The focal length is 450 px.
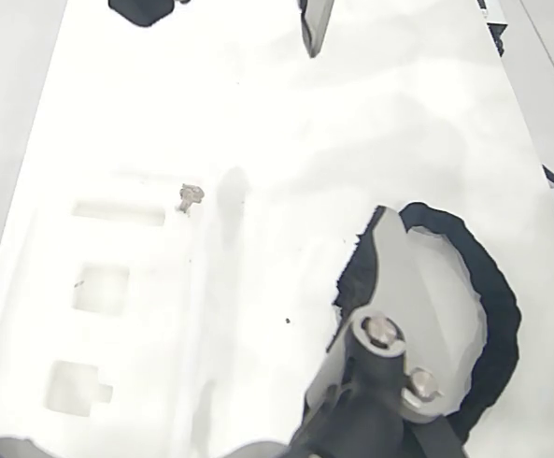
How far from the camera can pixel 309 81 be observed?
0.598 meters

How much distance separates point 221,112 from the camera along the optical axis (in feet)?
1.827

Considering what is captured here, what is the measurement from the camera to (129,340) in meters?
0.390

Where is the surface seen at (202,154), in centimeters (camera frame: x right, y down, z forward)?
(-8.5, -8.7, 52.5)

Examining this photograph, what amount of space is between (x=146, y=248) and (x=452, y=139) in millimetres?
384

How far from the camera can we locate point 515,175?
1.906ft

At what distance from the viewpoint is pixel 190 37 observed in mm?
602

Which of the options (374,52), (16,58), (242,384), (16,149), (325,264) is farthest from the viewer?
(16,58)

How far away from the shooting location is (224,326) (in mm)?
443

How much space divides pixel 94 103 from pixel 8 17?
1209 mm

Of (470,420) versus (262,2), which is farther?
(262,2)

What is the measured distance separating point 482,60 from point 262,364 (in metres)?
0.495

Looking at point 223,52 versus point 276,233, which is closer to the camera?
point 276,233

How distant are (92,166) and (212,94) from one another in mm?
192

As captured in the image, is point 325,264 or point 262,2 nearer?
point 325,264

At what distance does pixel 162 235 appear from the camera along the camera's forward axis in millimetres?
438

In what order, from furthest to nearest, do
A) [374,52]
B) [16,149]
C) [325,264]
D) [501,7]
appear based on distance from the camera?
[501,7]
[16,149]
[374,52]
[325,264]

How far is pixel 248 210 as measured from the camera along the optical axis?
50.3cm

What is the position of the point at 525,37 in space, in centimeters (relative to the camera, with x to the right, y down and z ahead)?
(78.9, -61.7, 162.5)

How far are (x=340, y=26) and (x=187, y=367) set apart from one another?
507mm

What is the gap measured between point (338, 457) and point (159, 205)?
1.322ft

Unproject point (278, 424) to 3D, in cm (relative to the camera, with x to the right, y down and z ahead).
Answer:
(0.0, 16.8, 41.6)

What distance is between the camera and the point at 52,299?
39.0 centimetres
